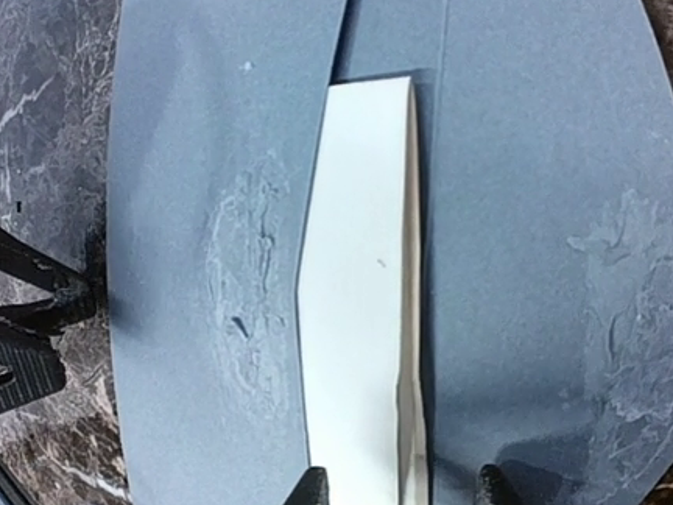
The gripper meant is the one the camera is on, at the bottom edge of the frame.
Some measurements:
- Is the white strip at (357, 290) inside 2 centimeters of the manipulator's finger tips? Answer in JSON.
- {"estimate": false}
